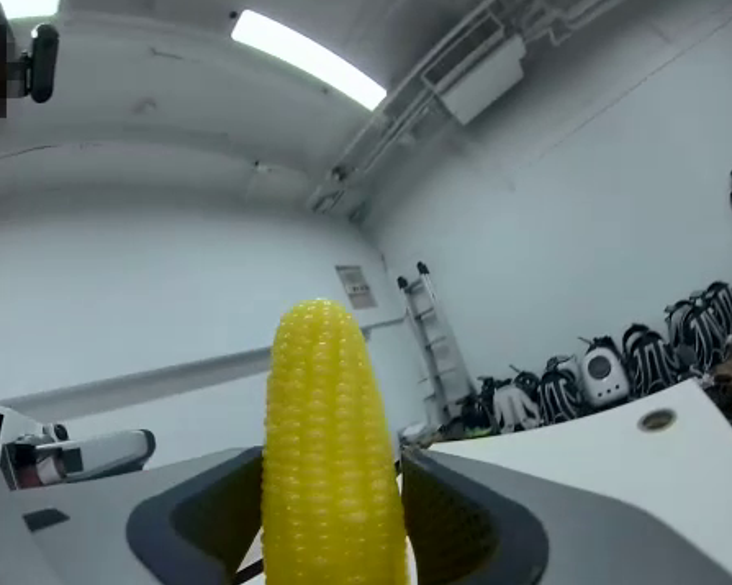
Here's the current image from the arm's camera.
Question: Pick the nearer of pixel [194, 271] and pixel [225, 235].
Answer: pixel [194, 271]

Question: distance camera pixel [315, 471]
Answer: 0.06 m

Question: How far is pixel [287, 230] from where the picture was taken?
Answer: 2.51 m

Question: Determine whether pixel [179, 253] is positioned farther from the camera than pixel [428, 213]. Return a boolean.
Answer: false

